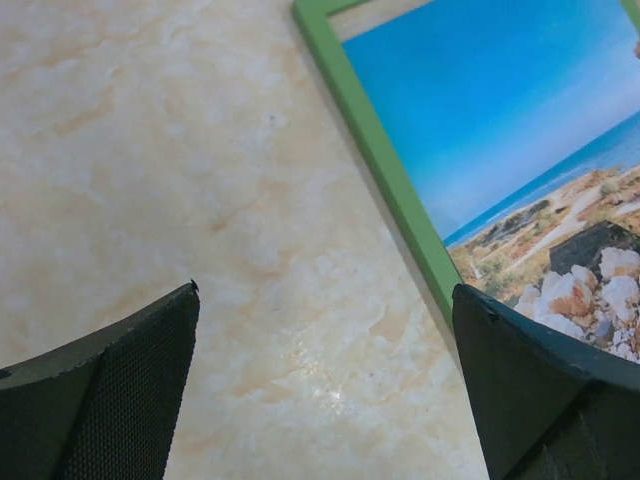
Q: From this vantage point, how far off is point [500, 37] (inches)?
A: around 16.3 in
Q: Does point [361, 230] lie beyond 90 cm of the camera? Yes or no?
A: no
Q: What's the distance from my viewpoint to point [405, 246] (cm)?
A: around 38.5 cm
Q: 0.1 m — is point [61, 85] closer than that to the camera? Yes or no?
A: no
